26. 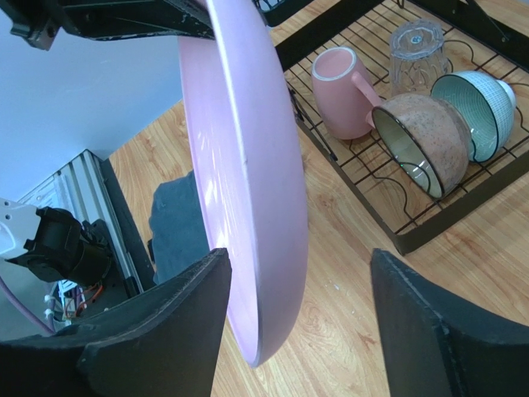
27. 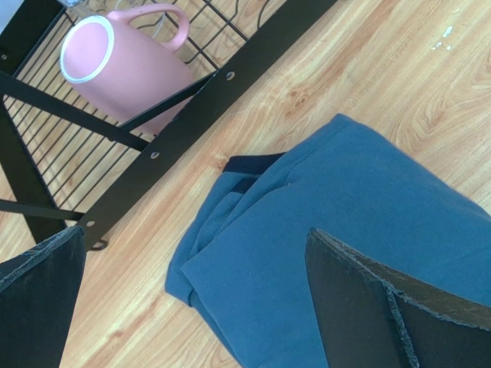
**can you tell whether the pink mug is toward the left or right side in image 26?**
right

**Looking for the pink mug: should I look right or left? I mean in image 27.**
left

